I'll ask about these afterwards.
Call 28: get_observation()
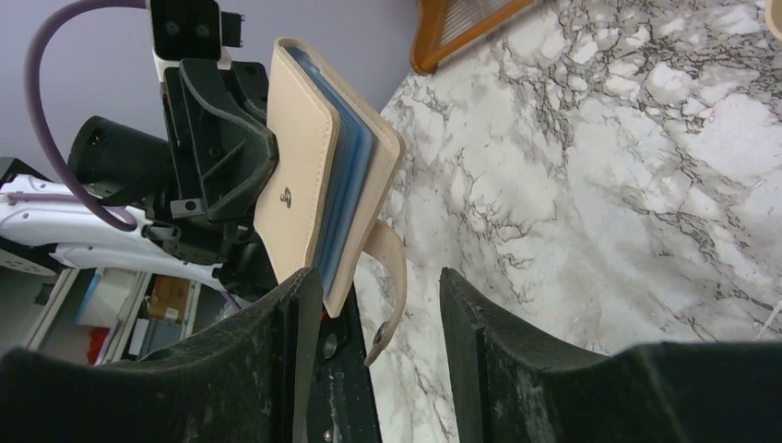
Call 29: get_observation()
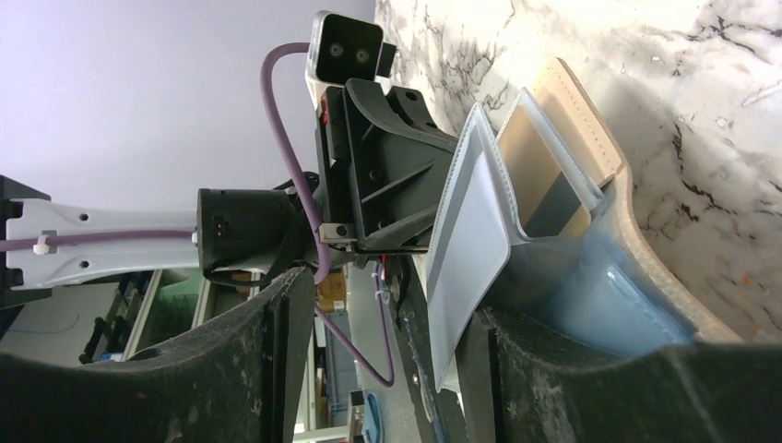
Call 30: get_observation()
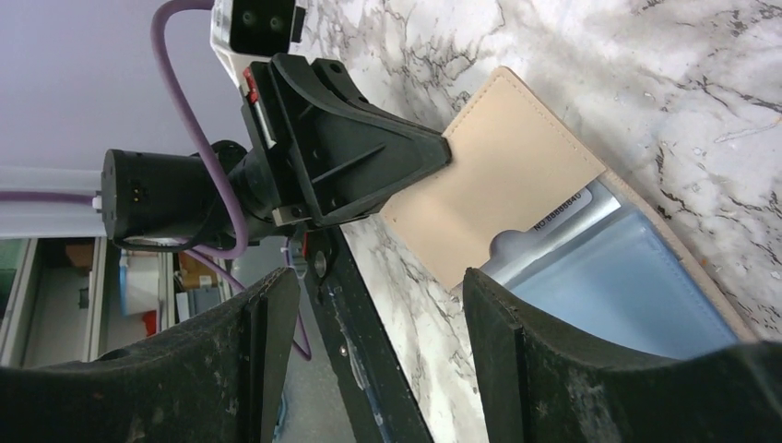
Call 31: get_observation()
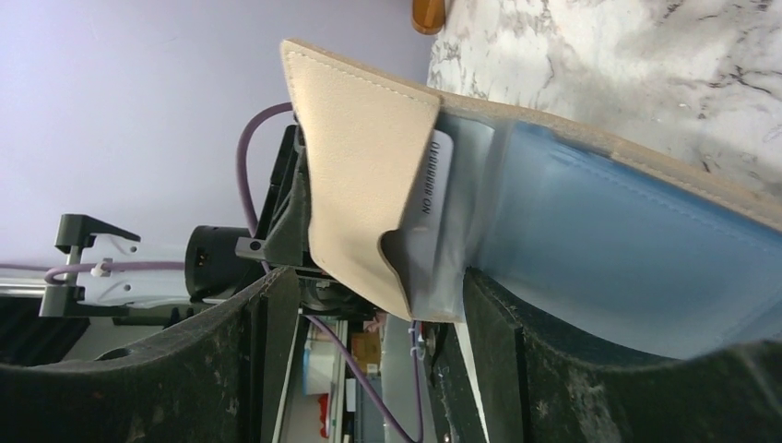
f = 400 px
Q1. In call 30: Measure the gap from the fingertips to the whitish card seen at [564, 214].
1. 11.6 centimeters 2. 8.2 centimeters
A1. 2

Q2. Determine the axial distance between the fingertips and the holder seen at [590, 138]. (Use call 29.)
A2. 0.6 centimeters

